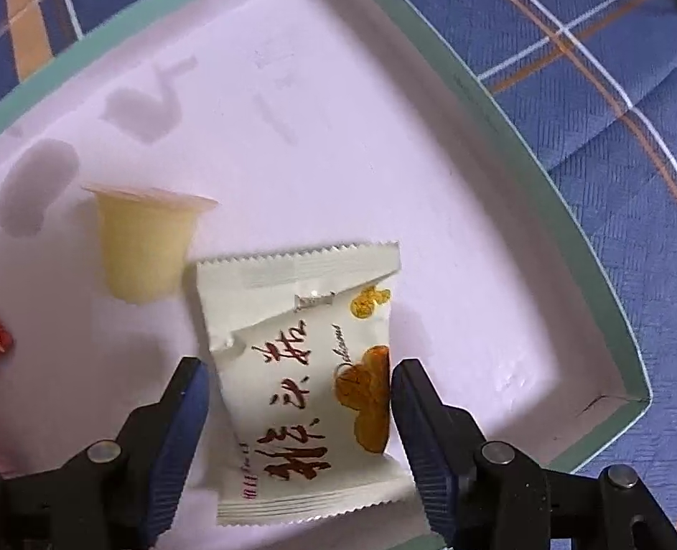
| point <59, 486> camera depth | 6.1 centimetres |
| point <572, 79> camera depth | 16.0 centimetres |
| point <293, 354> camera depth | 13.0 centimetres |
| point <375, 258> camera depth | 14.6 centimetres |
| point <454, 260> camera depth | 15.0 centimetres |
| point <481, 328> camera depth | 14.6 centimetres |
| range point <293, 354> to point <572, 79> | 16.2 centimetres |
